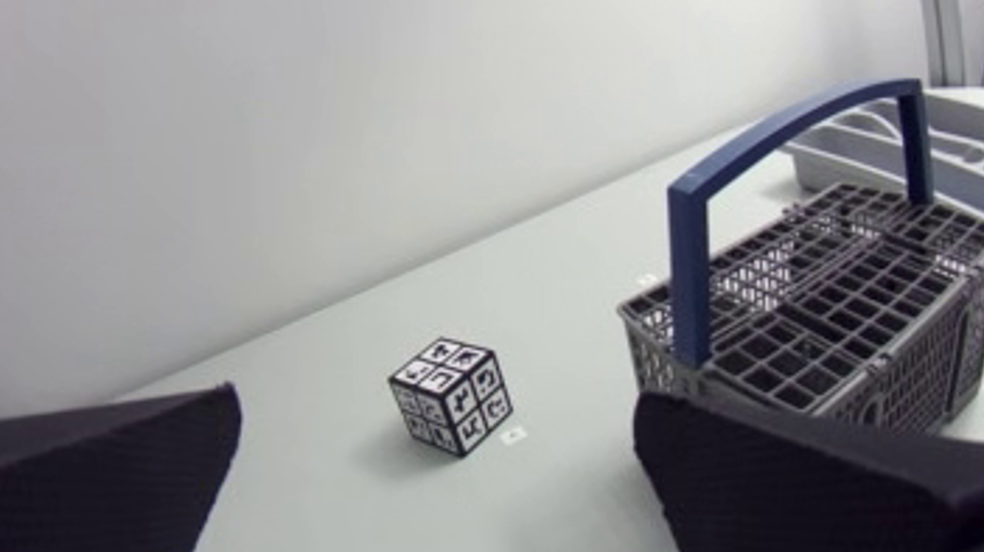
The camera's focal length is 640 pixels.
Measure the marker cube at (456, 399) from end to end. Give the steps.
True size ≈ 8.1 cm
Endpoints: (421, 353), (485, 438)
Size in pixels = √((485 - 421)² + (438 - 353)²) = 106 px
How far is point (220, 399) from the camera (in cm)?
9.3
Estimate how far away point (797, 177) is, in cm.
66.3
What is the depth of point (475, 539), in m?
0.377
